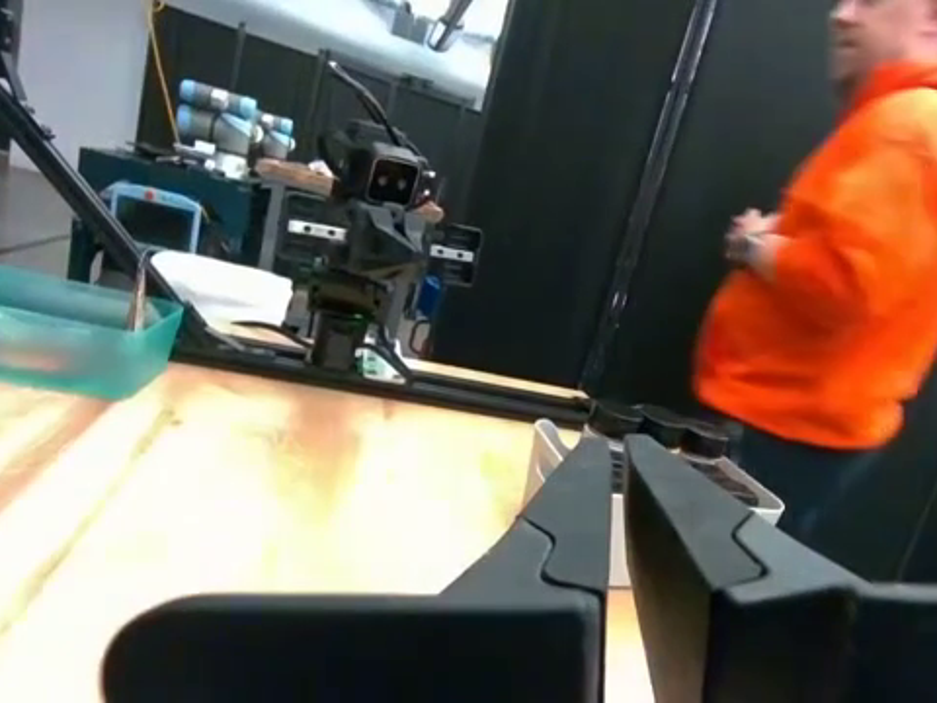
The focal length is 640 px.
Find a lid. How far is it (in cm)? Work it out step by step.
Pixel: (613, 418)
Edges: (588, 417), (638, 424)
Span in pixels = √((638 − 588)² + (424 − 417)²) = 50 px
Physical span ≈ 4.5 cm
Distance = focal length × physical span / span in pixels = 640 × 4.5 / 50 = 57.6 cm
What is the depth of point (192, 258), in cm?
237.0
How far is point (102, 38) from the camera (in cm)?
422.6
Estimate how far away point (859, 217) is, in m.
1.03
